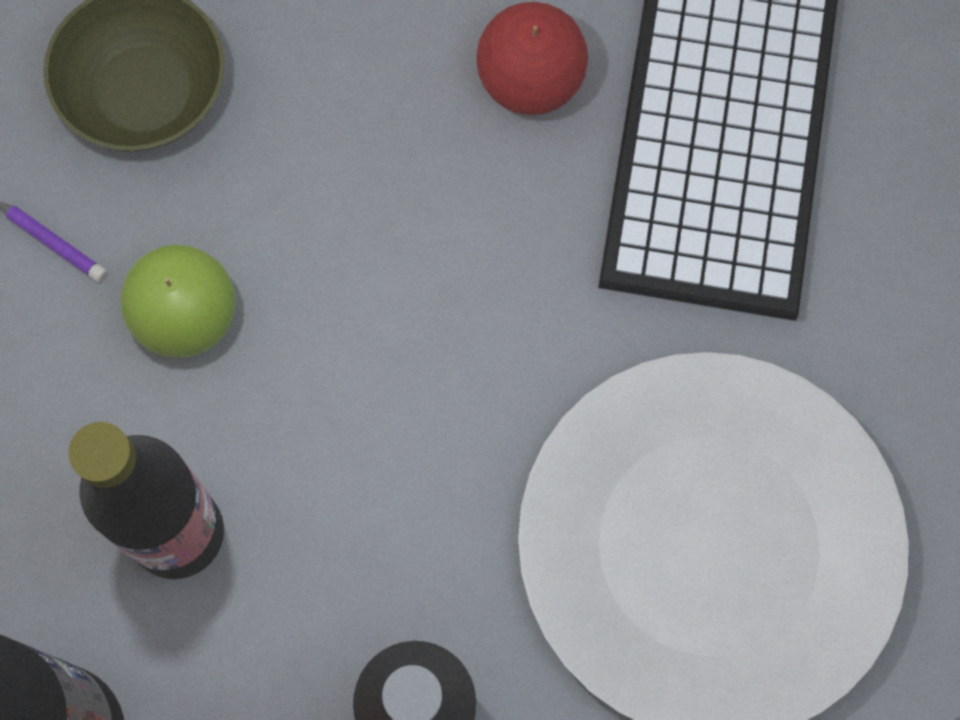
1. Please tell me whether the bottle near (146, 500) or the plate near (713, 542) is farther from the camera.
The plate
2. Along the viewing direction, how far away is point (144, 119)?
1103 mm
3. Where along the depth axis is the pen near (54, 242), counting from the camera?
1072 mm
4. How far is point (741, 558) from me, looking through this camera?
1028 mm
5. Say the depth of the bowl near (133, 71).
1112 mm
